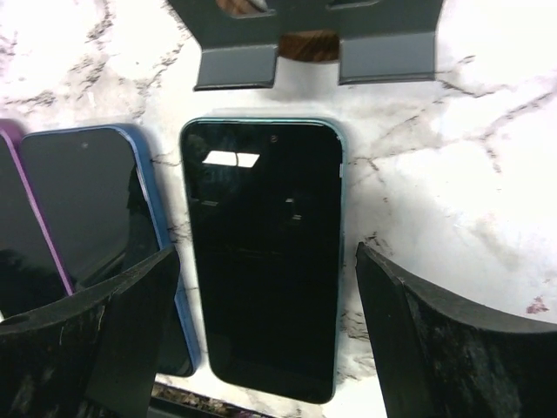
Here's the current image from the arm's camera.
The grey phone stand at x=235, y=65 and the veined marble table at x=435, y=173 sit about 8.5 centimeters from each other.
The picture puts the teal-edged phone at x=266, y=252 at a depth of 15.3 centimeters.
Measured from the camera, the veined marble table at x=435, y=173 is 13.2 centimeters away.
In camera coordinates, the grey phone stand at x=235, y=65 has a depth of 10.1 centimeters.
